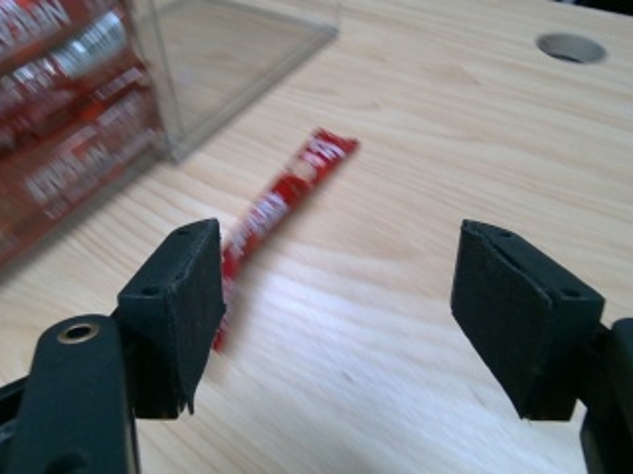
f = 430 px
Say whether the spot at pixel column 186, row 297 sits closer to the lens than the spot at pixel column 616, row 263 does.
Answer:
yes
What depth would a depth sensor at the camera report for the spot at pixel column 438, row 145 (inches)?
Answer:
9.8 in
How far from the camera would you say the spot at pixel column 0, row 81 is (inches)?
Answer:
5.8 in
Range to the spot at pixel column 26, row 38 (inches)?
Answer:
5.9 in
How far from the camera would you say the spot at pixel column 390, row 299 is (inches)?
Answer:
7.2 in
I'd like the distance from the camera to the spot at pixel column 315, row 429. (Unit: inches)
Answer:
5.8 in
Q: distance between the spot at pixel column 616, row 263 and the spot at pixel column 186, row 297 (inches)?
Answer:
7.8 in
